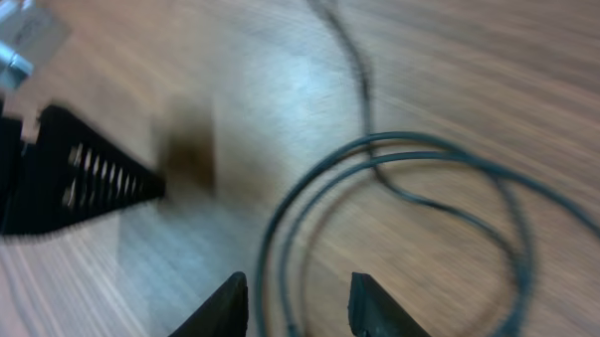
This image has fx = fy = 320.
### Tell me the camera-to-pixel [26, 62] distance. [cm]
18 cm

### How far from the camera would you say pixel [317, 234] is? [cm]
20 cm

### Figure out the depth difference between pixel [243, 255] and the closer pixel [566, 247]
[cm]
7 cm

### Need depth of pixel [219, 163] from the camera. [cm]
24 cm

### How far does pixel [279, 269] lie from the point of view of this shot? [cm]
21 cm

